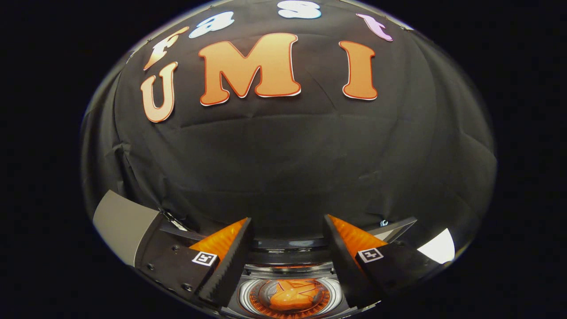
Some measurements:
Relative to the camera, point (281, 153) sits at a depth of 541 mm.
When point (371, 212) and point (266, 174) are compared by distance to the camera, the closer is point (266, 174).
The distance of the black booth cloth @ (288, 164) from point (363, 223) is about 781 mm.
